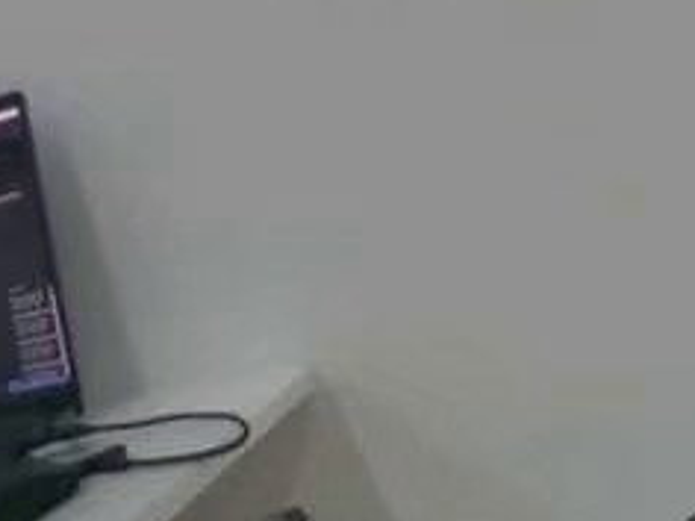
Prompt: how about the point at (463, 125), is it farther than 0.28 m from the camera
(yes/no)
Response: Yes

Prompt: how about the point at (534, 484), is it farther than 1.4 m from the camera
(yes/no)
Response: No

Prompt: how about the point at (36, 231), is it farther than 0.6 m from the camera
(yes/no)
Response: Yes

